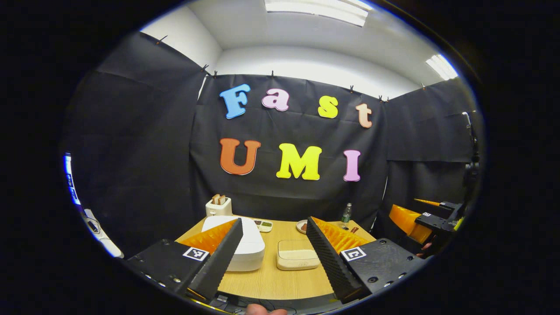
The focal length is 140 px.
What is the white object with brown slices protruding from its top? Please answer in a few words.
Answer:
A toaster holding bread
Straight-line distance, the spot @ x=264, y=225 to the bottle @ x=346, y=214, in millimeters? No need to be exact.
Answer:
555 mm
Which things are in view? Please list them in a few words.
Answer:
Letters, black curtains, table, toaster, bottle, gripper jaws
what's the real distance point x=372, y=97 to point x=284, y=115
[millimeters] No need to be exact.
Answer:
941 mm
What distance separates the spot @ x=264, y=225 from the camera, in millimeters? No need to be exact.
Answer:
824 mm
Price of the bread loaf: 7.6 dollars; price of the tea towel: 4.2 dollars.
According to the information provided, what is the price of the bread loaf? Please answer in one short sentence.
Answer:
The price of the bread loaf is 7.6 dollars.
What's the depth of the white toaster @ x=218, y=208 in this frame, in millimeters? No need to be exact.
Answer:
693 mm
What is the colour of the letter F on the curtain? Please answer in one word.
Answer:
Blue
